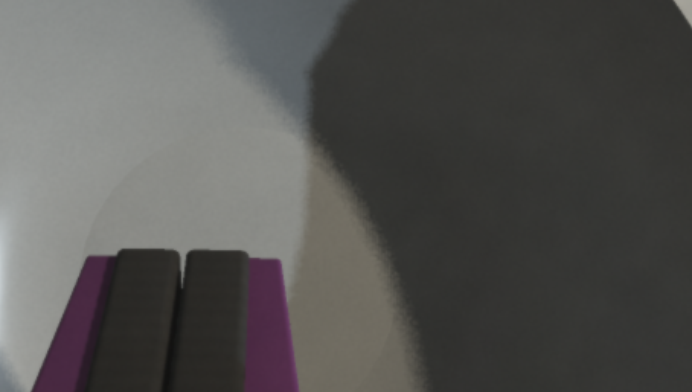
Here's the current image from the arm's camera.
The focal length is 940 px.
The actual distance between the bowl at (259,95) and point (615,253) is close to 6.5 centimetres.
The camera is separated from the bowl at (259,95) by 16.4 centimetres.
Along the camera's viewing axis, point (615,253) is 15.9 centimetres out.
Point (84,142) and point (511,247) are 7.7 centimetres apart.
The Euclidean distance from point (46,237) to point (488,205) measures 7.8 centimetres.
